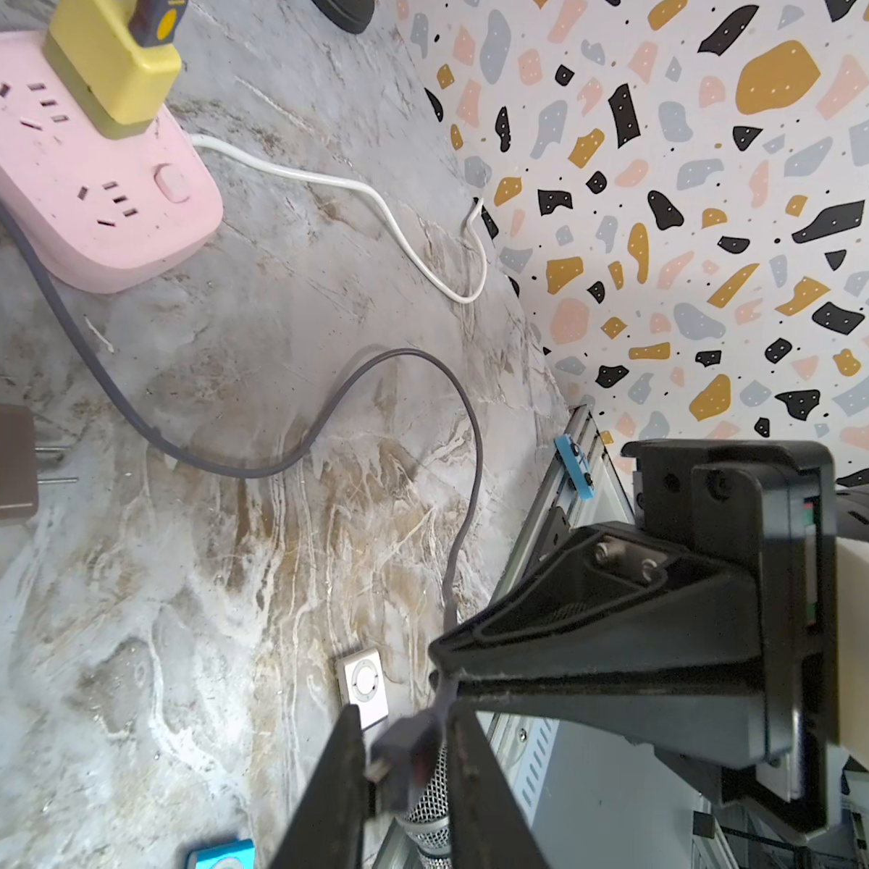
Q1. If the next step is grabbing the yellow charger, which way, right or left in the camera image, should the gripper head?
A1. left

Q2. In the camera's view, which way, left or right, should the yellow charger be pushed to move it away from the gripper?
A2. left

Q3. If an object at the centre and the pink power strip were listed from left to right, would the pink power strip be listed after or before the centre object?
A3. before

